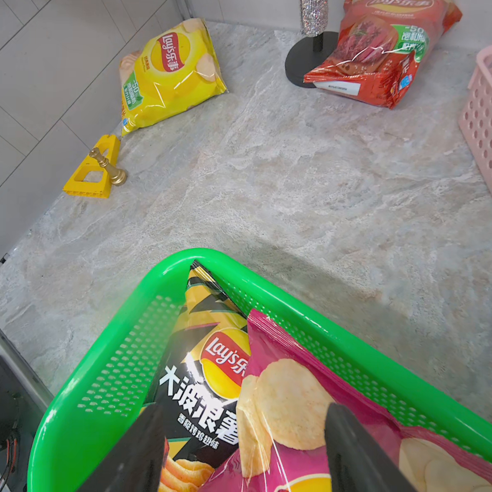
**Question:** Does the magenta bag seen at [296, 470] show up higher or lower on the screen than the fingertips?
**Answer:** lower

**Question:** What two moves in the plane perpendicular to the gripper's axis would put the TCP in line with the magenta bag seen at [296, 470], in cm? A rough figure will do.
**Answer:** right: 3, down: 9

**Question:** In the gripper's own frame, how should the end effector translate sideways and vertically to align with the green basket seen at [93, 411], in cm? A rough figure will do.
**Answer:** left: 16, down: 18

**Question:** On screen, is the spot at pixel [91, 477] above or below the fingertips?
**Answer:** below

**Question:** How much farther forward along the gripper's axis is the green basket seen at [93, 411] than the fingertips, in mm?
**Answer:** 131

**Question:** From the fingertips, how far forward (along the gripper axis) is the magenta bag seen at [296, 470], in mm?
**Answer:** 33

